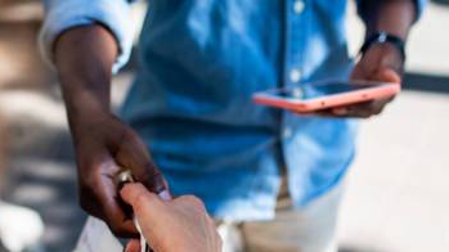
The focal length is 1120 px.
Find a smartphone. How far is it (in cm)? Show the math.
Location: (324, 95)
Edges: (254, 100), (398, 89)
Span in pixels = sqrt((398 - 254)^2 + (100 - 89)^2) = 144 px
Physical span: about 15.8 cm
Distance = focal length * physical span / span in pixels = 1120 * 15.8 / 144 = 122.9 cm
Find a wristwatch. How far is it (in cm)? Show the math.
Location: (385, 40)
Edges: (364, 40), (404, 46)
Span in pixels = sqrt((404 - 364)^2 + (46 - 40)^2) = 40 px
Physical span: about 4.9 cm
Distance = focal length * physical span / span in pixels = 1120 * 4.9 / 40 = 137.2 cm
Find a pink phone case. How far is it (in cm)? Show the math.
Location: (327, 99)
Edges: (256, 103), (398, 91)
Span in pixels = sqrt((398 - 256)^2 + (103 - 91)^2) = 143 px
Physical span: about 15.4 cm
Distance = focal length * physical span / span in pixels = 1120 * 15.4 / 143 = 120.6 cm
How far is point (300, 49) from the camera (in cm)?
125.9
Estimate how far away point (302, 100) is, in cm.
119.0
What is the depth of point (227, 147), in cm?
127.8
